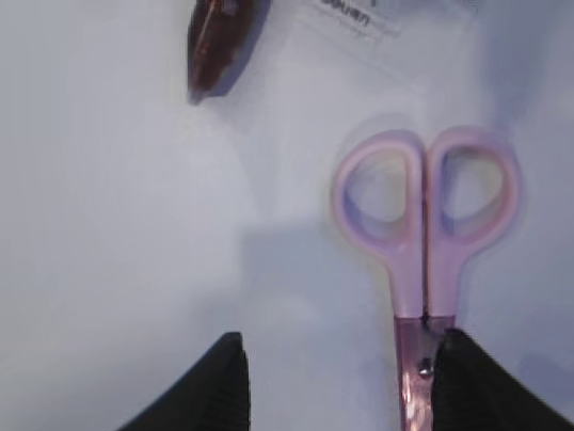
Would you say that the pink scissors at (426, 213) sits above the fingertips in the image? yes
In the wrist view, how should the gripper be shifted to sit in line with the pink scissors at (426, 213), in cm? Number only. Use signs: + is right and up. (+2.6, +1.6)
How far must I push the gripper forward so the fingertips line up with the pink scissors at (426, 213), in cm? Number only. 4.2
